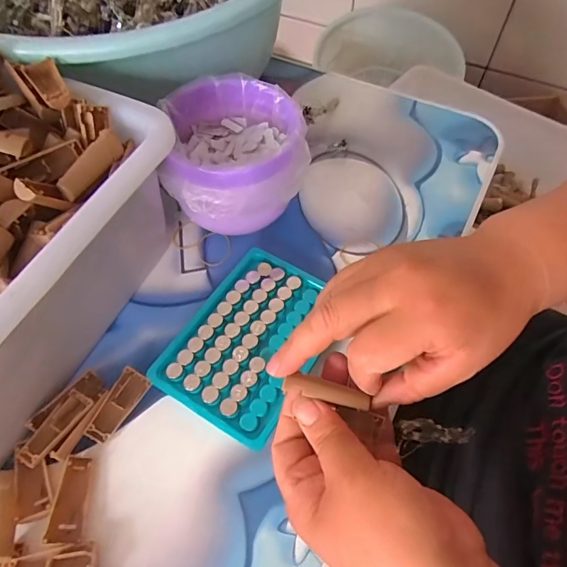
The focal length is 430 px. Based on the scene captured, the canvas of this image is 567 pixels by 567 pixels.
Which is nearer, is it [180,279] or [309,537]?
[309,537]

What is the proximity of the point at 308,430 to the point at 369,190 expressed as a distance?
251 millimetres

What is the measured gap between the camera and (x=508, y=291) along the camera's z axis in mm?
217

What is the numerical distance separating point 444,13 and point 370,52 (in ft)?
0.80

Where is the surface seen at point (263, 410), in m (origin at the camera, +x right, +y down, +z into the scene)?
(-0.013, 0.085, 0.289)

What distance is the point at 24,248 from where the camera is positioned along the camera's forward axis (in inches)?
10.27

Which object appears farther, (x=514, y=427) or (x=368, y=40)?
(x=368, y=40)

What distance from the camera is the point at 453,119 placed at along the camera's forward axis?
0.45 metres

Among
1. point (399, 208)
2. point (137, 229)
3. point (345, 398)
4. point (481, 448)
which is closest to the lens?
point (345, 398)

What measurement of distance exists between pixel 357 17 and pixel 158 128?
939 mm

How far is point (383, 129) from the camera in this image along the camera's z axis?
1.468 ft

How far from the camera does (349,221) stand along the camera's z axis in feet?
1.26

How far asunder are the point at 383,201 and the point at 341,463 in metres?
0.26

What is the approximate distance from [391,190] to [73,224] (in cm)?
27.7

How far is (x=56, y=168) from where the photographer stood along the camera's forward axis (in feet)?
0.93

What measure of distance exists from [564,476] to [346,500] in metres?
0.14

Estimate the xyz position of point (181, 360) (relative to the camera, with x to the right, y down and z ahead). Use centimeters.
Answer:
(-7.1, 5.4, 30.3)

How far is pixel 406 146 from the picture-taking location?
433 millimetres

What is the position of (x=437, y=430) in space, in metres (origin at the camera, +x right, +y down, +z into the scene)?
(0.095, 0.091, 0.263)

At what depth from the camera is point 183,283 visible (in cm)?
35.3

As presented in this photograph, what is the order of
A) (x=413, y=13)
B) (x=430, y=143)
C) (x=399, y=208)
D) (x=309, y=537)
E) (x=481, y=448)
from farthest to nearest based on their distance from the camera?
(x=413, y=13) > (x=430, y=143) > (x=399, y=208) > (x=481, y=448) > (x=309, y=537)

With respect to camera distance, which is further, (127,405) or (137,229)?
(137,229)

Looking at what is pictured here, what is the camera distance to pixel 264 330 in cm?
31.4
